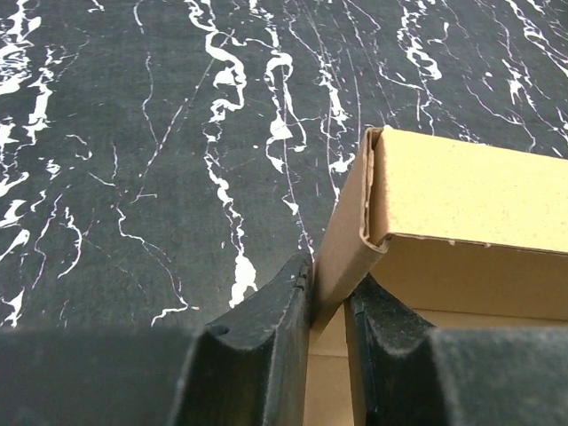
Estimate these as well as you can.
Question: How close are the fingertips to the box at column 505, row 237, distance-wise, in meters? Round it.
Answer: 0.08 m

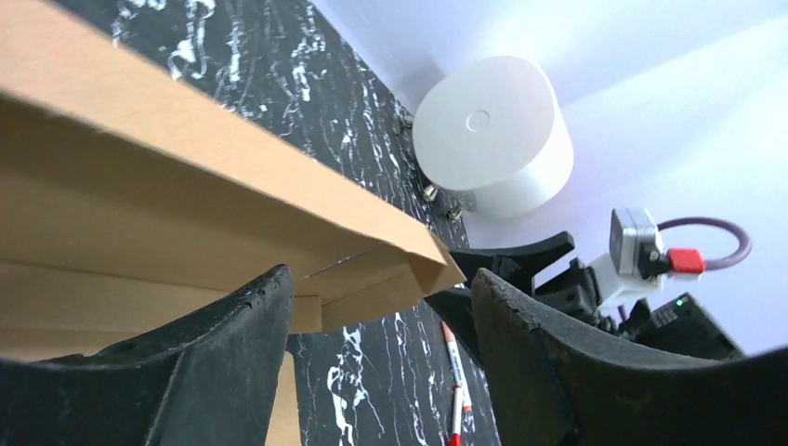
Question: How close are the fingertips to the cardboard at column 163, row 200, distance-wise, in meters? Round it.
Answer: 0.08 m

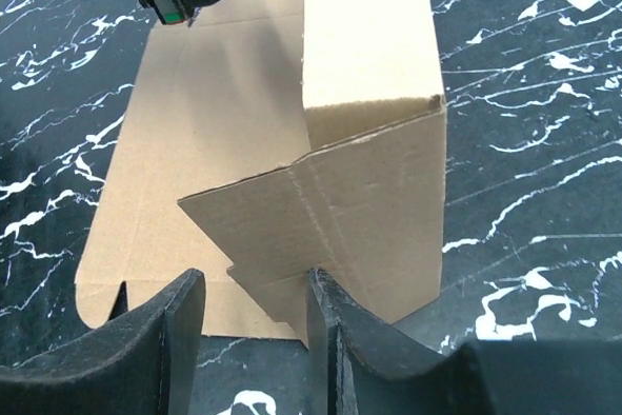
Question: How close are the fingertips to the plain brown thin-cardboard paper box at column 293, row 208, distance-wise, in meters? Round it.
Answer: 0.04 m

